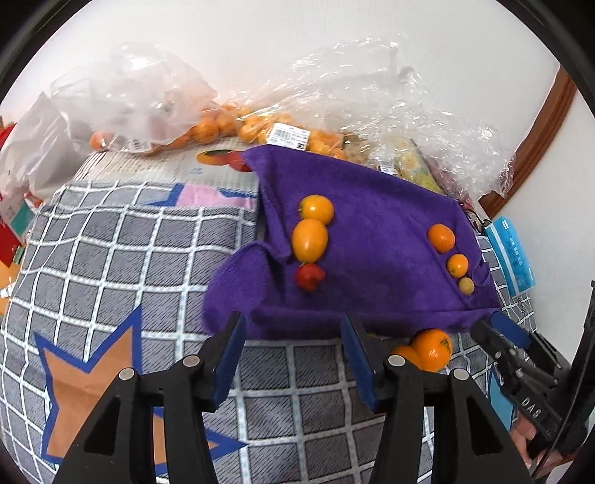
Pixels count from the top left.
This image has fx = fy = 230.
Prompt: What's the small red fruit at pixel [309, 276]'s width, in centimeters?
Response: 2.1

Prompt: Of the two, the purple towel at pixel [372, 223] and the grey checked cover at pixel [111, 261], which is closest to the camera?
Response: grey checked cover

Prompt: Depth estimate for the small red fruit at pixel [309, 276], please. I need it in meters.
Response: 0.181

